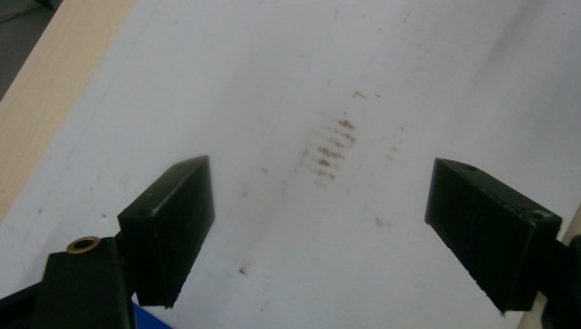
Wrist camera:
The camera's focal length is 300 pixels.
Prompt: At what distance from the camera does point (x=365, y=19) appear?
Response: 30.8 cm

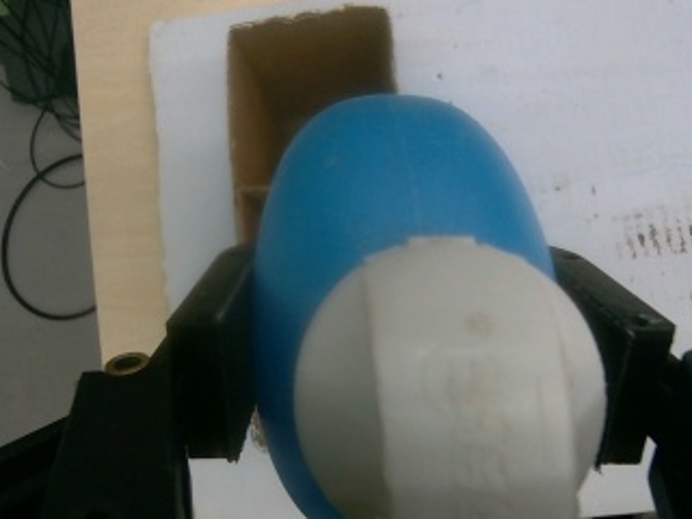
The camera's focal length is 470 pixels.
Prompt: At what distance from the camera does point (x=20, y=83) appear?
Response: 105.2 cm

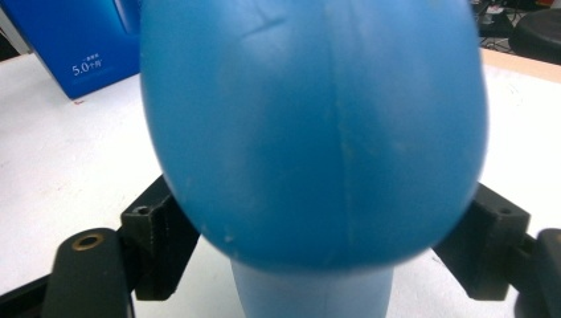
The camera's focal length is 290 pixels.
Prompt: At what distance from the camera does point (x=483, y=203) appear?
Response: 6.9 cm

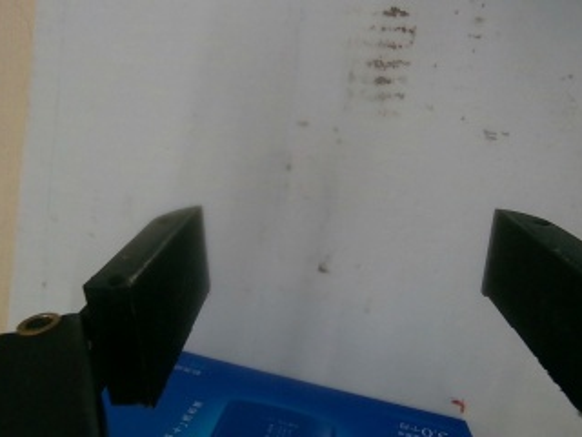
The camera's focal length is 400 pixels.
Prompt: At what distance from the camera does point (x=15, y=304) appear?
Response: 32.6 cm

